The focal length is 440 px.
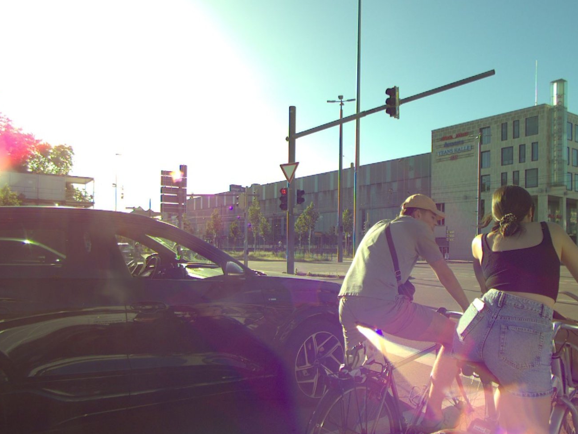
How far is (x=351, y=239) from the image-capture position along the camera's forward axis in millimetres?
2609

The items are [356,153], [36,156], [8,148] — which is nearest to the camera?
[356,153]

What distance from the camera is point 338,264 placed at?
8.32 ft

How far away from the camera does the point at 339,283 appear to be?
8.48ft

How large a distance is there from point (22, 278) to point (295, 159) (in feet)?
45.5

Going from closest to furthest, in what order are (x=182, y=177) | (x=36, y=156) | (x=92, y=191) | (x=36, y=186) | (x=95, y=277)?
(x=95, y=277)
(x=182, y=177)
(x=36, y=186)
(x=92, y=191)
(x=36, y=156)

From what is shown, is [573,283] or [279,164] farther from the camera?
[279,164]

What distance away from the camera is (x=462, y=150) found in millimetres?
71127

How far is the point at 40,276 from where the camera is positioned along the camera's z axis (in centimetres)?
280

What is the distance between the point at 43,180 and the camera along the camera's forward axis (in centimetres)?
4409

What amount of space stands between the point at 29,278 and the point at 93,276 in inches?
15.9

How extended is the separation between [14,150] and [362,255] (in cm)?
7147

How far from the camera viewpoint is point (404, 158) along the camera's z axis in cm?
8013

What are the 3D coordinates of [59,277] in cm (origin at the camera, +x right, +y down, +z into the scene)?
(-152, 38, 282)

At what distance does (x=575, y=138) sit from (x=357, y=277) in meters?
79.0

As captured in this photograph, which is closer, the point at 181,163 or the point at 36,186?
the point at 181,163

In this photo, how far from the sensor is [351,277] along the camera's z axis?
255 centimetres

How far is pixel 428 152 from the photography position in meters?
76.3

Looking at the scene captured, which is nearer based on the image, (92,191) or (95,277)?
(95,277)

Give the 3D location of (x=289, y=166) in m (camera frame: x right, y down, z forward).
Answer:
(0.00, -1.79, 16.36)

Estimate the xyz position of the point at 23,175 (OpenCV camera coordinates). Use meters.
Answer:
(-26.64, -4.01, 43.05)

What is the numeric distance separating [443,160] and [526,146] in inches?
508

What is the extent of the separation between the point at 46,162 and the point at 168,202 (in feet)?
157
